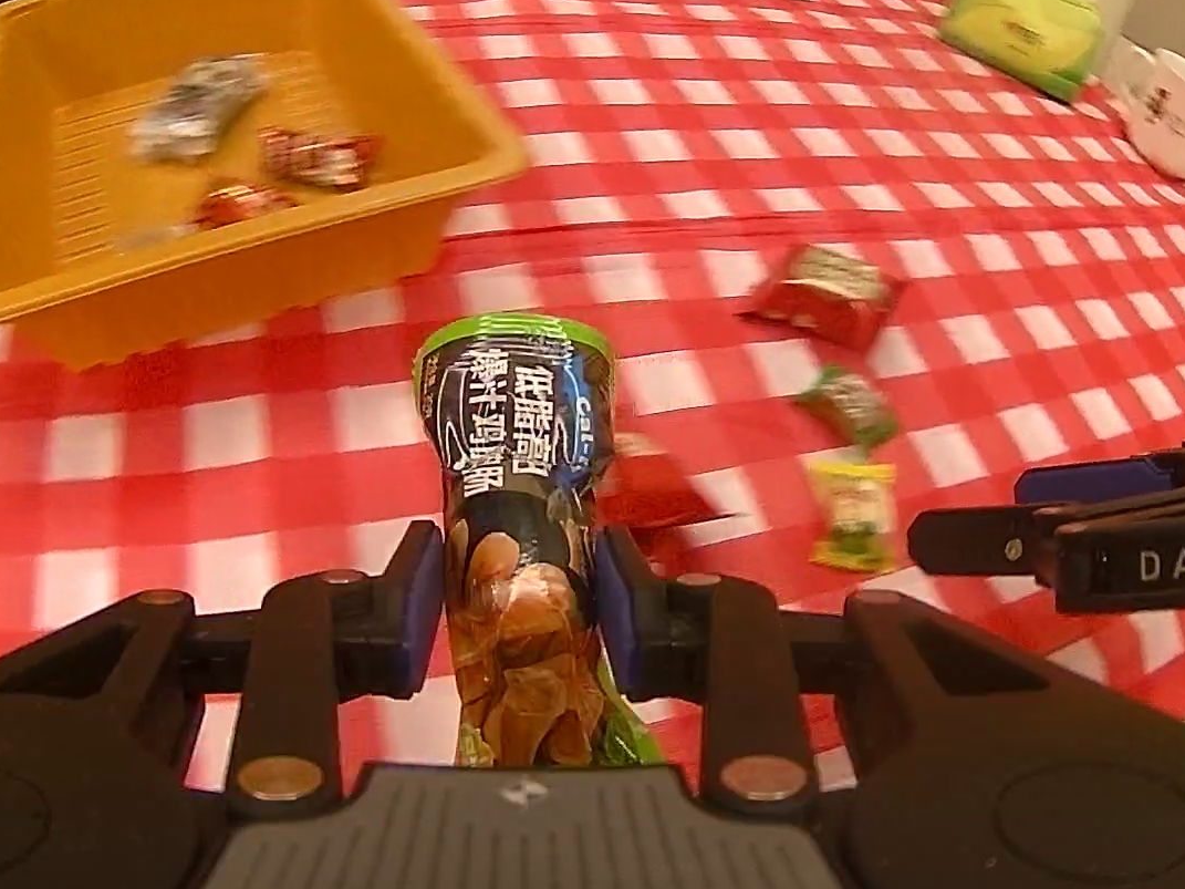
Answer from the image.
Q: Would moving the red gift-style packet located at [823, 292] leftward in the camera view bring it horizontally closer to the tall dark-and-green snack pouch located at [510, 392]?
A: yes
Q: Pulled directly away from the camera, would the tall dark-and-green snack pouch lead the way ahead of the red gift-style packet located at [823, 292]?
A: no
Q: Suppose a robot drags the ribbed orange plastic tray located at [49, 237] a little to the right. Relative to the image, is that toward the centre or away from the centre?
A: toward the centre
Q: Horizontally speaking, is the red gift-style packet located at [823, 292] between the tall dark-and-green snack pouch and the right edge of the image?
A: yes
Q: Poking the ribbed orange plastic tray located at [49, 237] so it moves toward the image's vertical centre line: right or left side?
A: left
